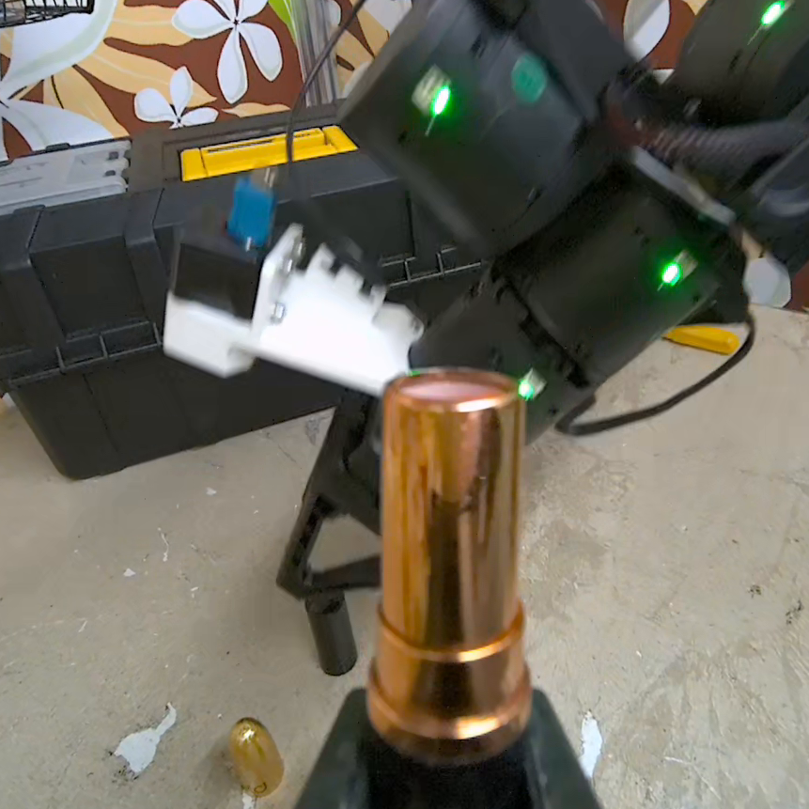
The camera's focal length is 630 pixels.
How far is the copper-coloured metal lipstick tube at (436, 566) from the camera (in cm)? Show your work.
Actual span: about 1.5 cm
Edges: (381, 566), (517, 566)
Apparent span = 517 - 381 = 136 px
Distance from the camera = focal length * actual span / apparent span = 630 * 1.5 / 136 = 6.9 cm
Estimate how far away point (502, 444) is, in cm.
6.6
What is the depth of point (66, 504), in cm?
44.8
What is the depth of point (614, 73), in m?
0.168
